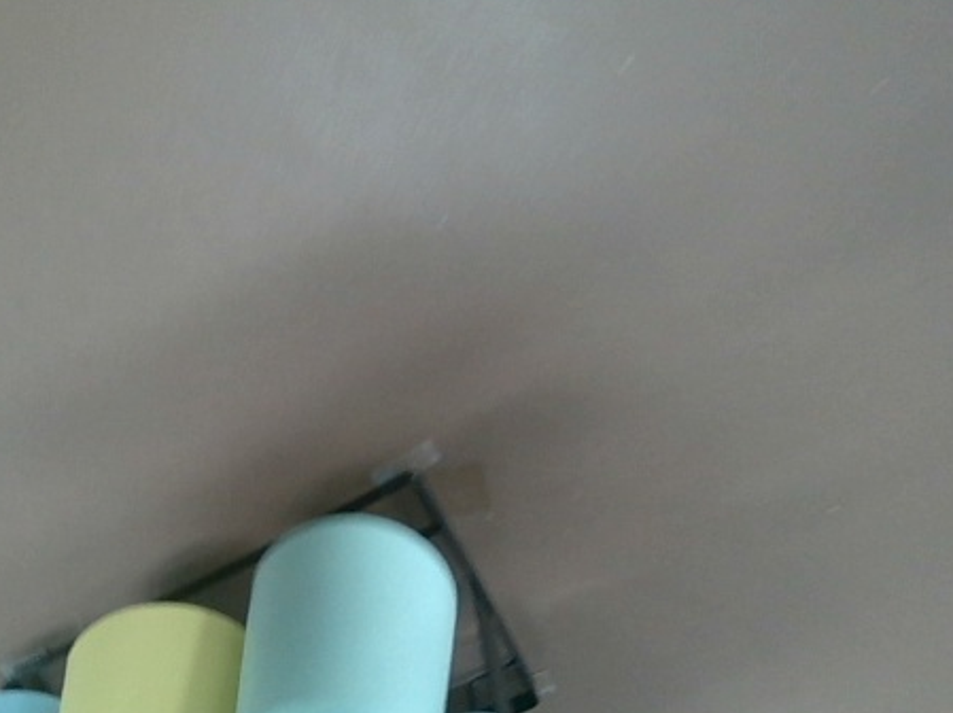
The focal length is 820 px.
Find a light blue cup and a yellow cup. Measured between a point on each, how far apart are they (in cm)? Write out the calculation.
Light blue cup: pixel (349, 641), depth ≈ 24.0 cm
Yellow cup: pixel (151, 680), depth ≈ 26.4 cm
Difference across the image ≈ 6.7 cm
Depth difference = 26.4 − 24.0 = 2.4 cm
Total distance = √(difference across the image² + depth difference²) = √(6.7² + 2.4²) = 7.1 cm
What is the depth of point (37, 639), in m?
0.394
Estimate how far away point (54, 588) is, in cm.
38.5
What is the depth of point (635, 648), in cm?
39.7
